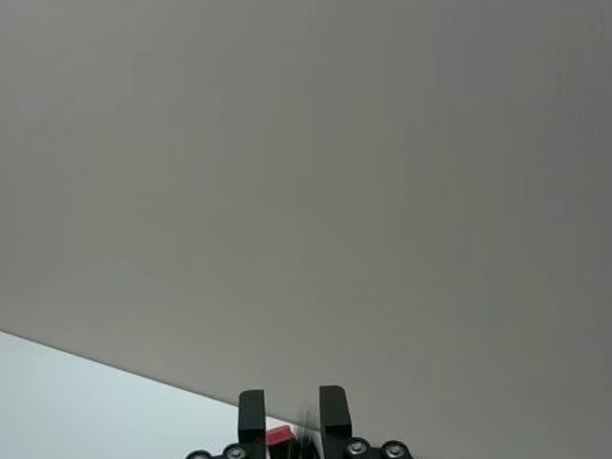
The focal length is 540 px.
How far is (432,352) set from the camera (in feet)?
1.228

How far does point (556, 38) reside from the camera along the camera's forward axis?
0.859 feet

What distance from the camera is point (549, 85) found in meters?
0.271

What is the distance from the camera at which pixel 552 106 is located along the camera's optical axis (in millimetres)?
274

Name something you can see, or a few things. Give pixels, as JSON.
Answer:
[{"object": "pen", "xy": [306, 450]}]

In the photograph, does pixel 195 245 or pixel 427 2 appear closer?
pixel 427 2

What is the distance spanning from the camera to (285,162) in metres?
0.376

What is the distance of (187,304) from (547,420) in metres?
0.312

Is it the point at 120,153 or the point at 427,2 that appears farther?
the point at 120,153

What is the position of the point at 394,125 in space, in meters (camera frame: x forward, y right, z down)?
(0.323, 0.052, -0.061)

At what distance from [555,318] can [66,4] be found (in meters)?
0.421

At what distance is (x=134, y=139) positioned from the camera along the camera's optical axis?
1.463ft

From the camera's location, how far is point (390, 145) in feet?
1.082

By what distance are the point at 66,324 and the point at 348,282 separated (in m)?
0.412

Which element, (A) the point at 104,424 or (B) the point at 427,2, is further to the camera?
(A) the point at 104,424

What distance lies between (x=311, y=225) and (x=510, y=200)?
0.138m

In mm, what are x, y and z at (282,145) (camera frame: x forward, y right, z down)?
(372, -16, -58)

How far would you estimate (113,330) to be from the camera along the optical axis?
0.582 metres
